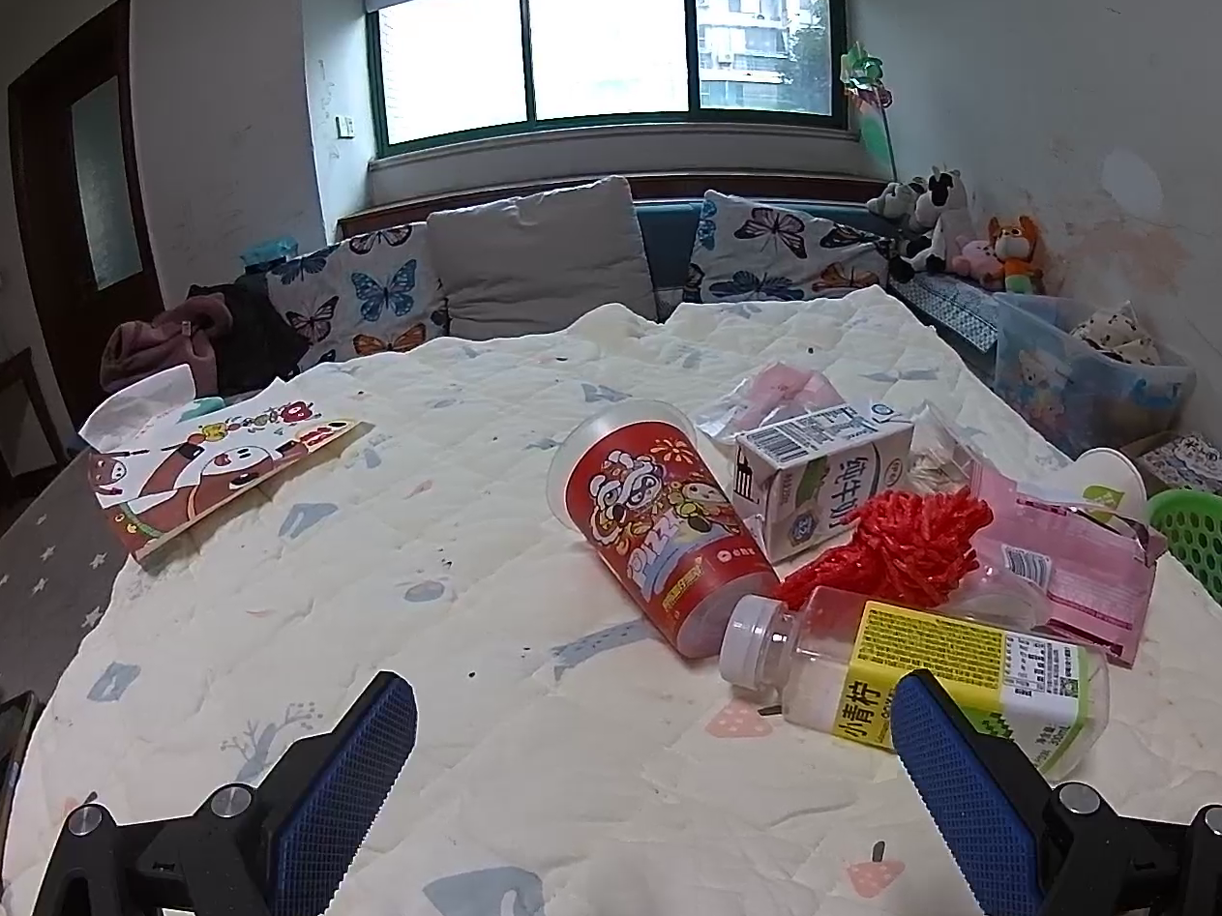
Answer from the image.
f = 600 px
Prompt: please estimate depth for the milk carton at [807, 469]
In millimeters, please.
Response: The camera is 298 millimeters from the milk carton at [807, 469].

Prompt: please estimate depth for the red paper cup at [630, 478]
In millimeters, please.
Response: The camera is 280 millimeters from the red paper cup at [630, 478].

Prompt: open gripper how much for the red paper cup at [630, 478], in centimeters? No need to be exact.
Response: Probably around 7 centimeters.

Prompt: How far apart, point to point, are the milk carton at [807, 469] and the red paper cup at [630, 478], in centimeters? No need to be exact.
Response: roughly 9 centimeters

